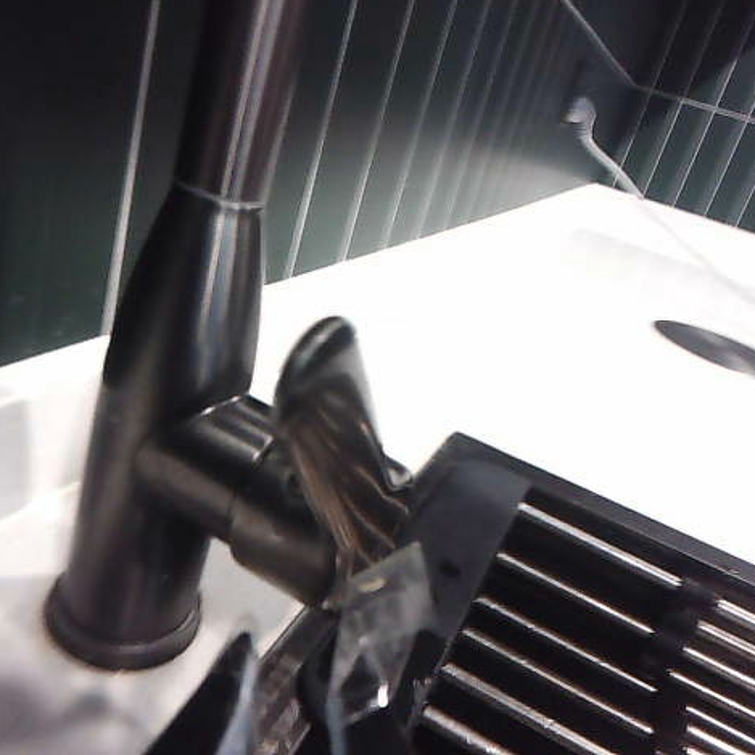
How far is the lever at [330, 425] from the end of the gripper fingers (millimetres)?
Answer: 40
